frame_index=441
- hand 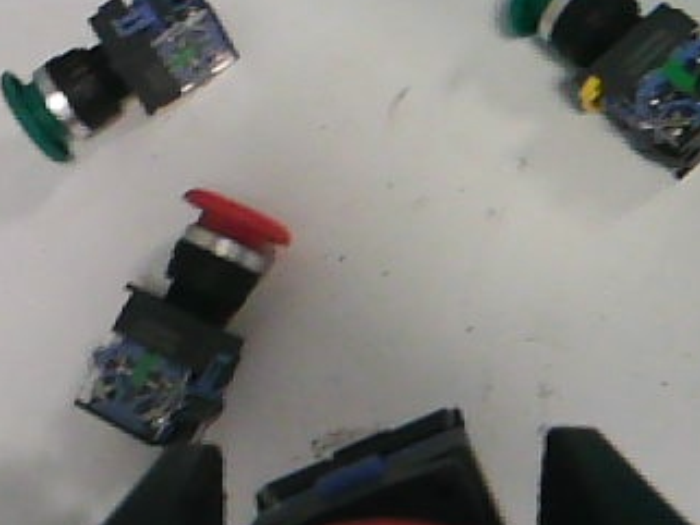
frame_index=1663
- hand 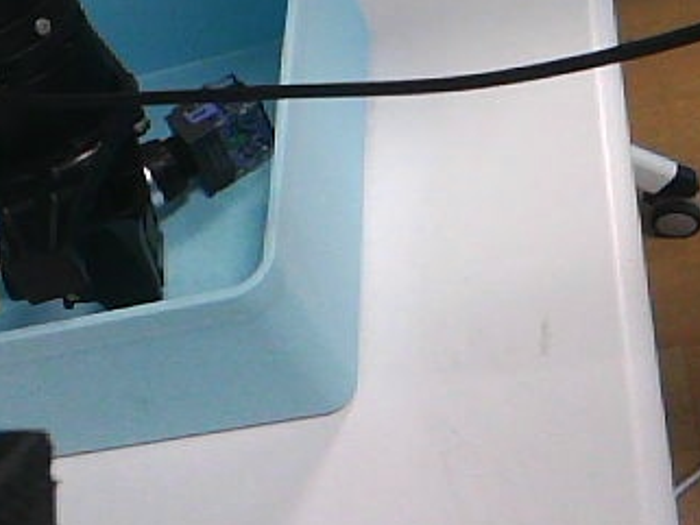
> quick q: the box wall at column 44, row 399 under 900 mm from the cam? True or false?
true
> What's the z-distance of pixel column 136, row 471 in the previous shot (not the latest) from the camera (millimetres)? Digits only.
351
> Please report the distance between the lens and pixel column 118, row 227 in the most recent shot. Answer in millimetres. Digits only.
420
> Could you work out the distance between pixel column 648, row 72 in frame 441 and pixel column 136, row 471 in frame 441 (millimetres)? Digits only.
202
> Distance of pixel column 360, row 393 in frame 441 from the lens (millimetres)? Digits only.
337
